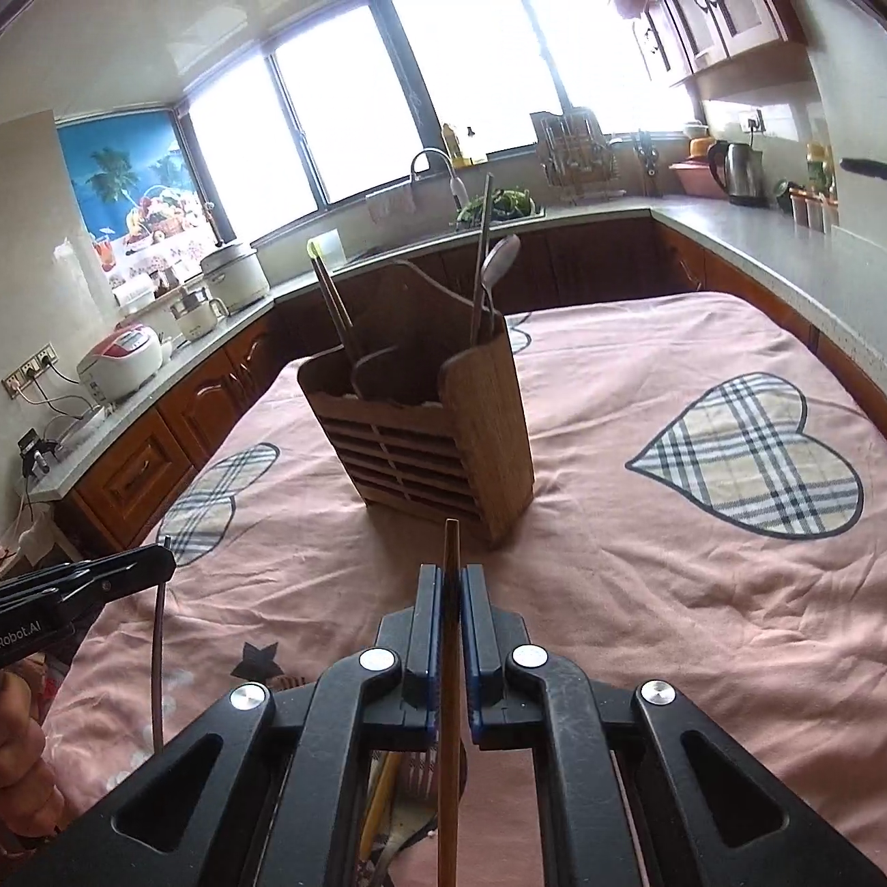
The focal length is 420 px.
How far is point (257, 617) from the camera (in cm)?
29.3
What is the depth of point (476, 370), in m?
0.232
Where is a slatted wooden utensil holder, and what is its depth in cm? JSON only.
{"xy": [454, 454], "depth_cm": 25.0}
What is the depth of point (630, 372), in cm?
40.9
